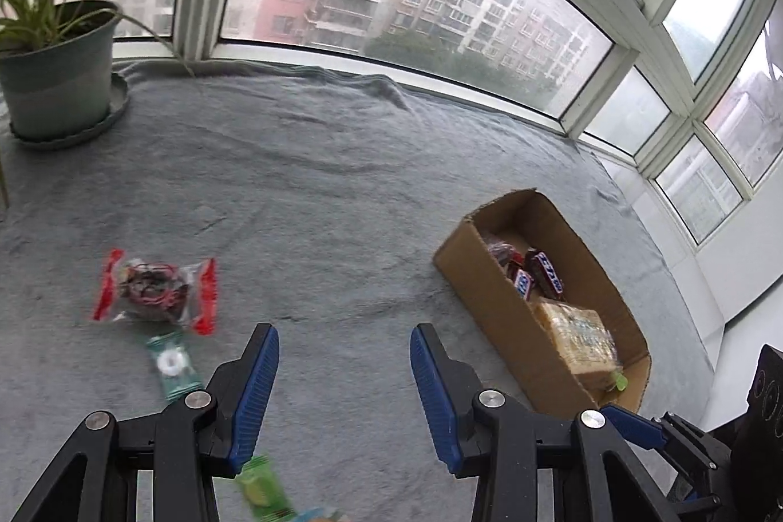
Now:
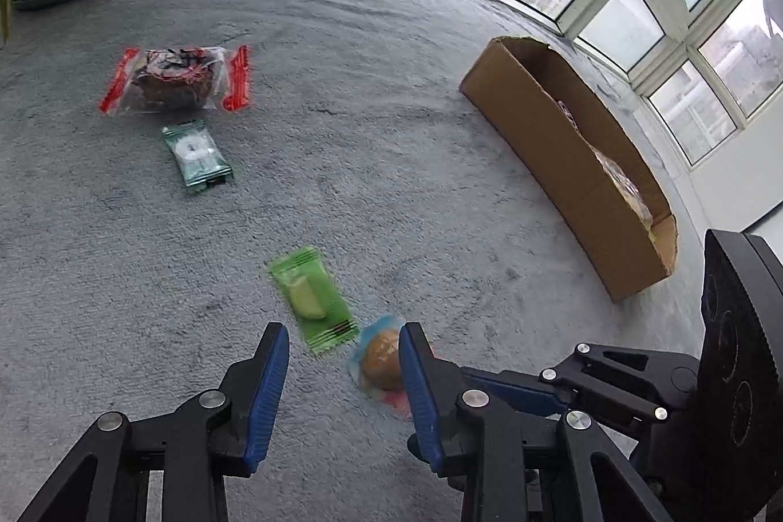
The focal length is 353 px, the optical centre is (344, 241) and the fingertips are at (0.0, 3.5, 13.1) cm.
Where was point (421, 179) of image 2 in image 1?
[370, 383]
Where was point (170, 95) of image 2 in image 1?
[150, 312]
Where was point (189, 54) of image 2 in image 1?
[163, 275]
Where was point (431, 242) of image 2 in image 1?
[369, 443]
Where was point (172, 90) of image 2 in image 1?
[151, 309]
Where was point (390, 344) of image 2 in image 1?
out of view
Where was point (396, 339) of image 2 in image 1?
out of view
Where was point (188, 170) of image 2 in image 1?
[167, 386]
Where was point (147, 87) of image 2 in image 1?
[131, 302]
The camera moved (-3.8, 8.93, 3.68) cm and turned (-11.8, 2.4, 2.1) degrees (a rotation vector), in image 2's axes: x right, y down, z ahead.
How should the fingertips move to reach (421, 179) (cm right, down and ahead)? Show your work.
In image 1: (370, 383)
Lens distortion: too large to triangulate
Depth by eye ≈ 21.9 cm
Right of the camera ≈ 4.9 cm
Down from the camera ≈ -4.0 cm
From the fingertips = (right, down, depth) − fingertips = (4.9, -4.0, 21.9) − (0.0, 3.5, 13.1) = (4.9, -7.5, 8.8) cm
Between the fingers? no
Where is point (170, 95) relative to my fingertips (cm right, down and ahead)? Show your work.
In image 1: (150, 312)
Lens distortion: too large to triangulate
Depth by eye ≈ 16.4 cm
Right of the camera ≈ -9.5 cm
Down from the camera ≈ -7.9 cm
From the fingertips = (right, down, depth) − fingertips = (-9.5, -7.9, 16.4) − (0.0, 3.5, 13.1) = (-9.5, -11.4, 3.3) cm
Between the fingers? no
